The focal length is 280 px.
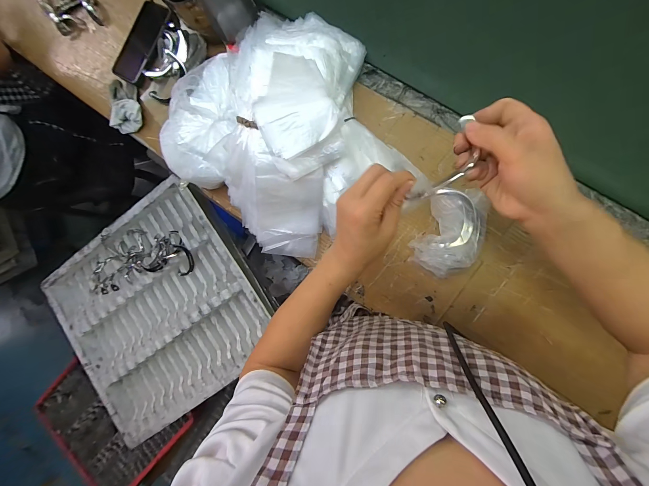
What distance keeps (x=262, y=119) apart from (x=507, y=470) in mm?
442

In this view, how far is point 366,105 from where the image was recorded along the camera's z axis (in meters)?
0.491

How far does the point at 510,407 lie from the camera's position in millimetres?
227

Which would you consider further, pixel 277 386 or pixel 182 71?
pixel 182 71

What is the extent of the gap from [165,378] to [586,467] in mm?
907

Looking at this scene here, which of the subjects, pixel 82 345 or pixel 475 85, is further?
pixel 82 345

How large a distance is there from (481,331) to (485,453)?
0.296 m

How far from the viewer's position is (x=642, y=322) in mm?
281

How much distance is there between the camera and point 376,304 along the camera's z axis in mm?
487

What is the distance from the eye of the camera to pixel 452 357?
0.911 ft

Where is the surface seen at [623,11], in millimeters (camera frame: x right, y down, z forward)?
(443, -344, 416)

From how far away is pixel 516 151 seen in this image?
0.246 metres

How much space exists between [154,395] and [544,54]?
120.0 cm

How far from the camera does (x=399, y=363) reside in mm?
273

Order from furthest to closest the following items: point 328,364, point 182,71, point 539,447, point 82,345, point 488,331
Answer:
point 82,345, point 182,71, point 488,331, point 328,364, point 539,447

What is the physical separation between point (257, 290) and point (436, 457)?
0.581 meters

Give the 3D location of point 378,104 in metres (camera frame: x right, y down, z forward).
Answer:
(0.095, -0.241, 0.489)

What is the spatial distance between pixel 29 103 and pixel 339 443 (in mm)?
981

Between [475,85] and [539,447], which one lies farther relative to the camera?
[475,85]

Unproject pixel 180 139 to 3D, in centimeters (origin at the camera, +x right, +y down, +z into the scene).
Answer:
(-23.5, -16.9, 45.7)

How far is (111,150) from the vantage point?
0.879 meters

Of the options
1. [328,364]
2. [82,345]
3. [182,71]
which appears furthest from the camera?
[82,345]

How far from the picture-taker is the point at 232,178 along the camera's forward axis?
458 millimetres
